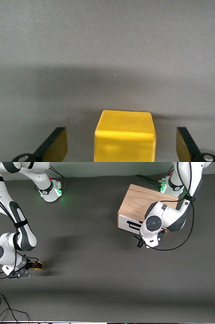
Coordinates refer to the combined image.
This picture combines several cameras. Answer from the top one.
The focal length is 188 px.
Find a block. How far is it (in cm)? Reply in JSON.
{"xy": [125, 147], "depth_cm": 14.6}
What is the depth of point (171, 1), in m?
0.184
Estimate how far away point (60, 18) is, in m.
0.184
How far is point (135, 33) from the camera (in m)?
0.187
